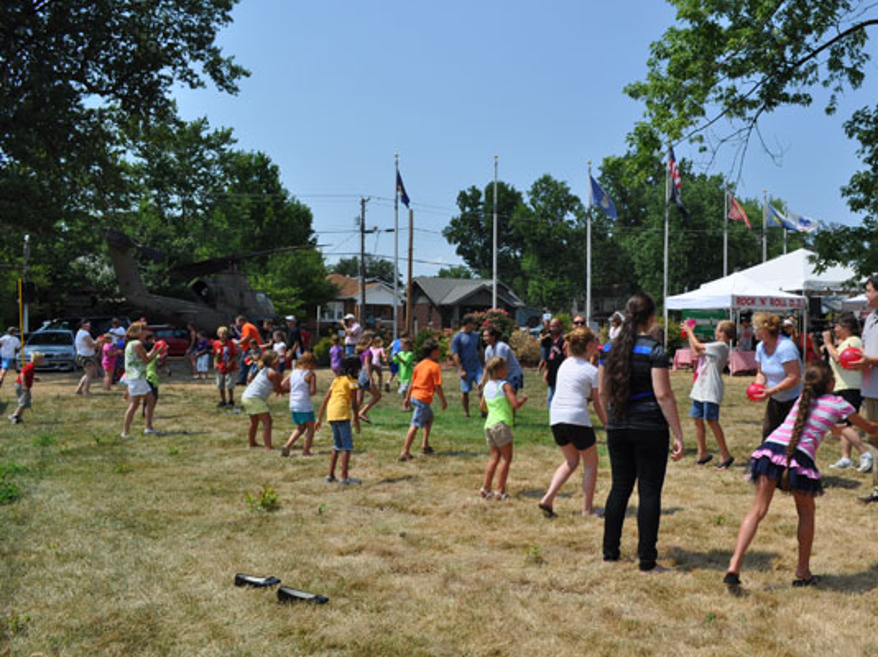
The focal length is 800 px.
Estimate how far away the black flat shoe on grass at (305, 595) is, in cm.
498.0
